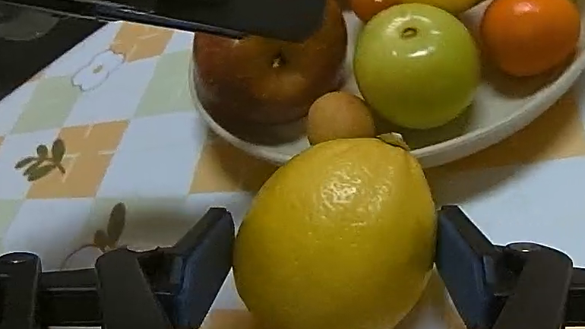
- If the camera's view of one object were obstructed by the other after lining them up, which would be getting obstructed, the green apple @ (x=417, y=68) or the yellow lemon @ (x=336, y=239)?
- the green apple
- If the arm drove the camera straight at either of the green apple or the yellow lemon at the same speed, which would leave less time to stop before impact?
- the yellow lemon
